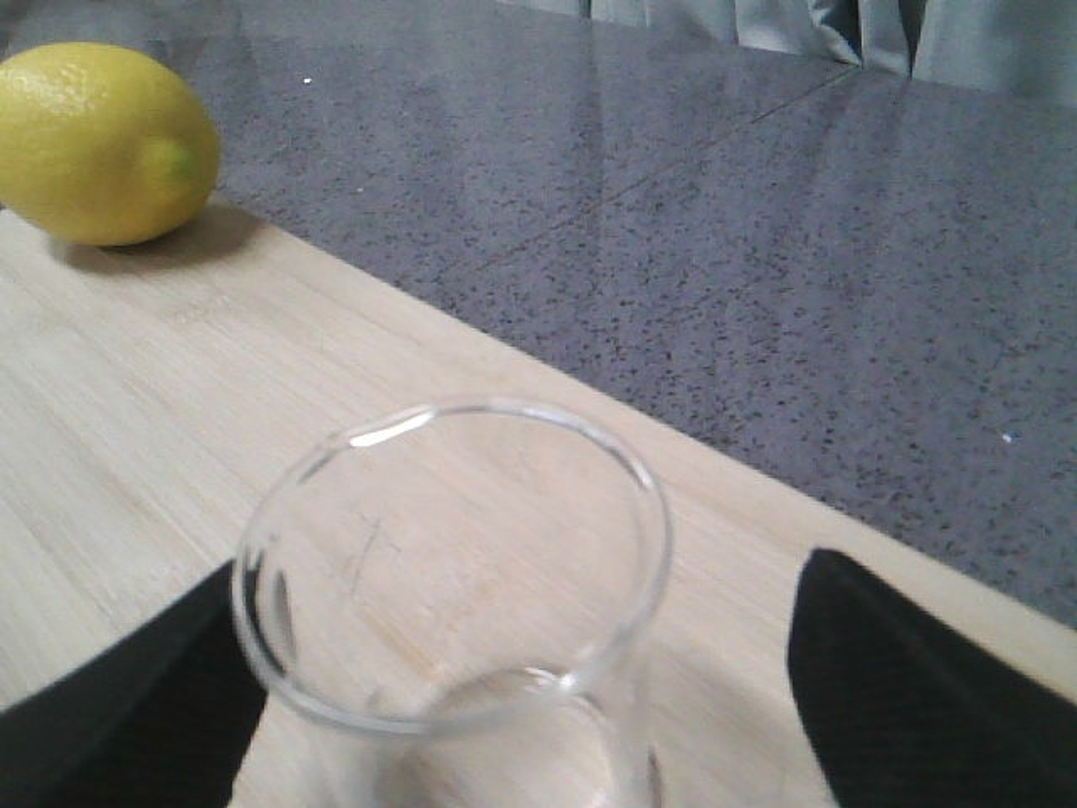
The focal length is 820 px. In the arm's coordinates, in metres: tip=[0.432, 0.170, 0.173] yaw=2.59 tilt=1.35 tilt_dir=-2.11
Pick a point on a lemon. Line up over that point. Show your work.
Lemon: at (110, 143)
Spot straight below the gripper: (560, 748)
Offset right in the image ~ -0.126 m
Offset up in the image ~ 0.168 m
Image right, in the arm's axes = (cos(yaw), sin(yaw)) = (cos(2.59), sin(2.59)) = (-0.852, 0.524)
Image up, in the arm's axes = (-sin(yaw), cos(yaw)) = (-0.524, -0.852)
Move = offset right * image right + offset up * image up = -0.126 * (-0.852, 0.524) + 0.168 * (-0.524, -0.852) = (0.019, -0.209) m
Target = tip + move = (0.432, 0.170) + (0.019, -0.209) = (0.451, -0.039) m
Distance to move = sqrt(0.019**2 + (-0.209)**2) = 0.210 m
Lined up before moving (within 0.02 m)? 0.210 >= 0.02, so no
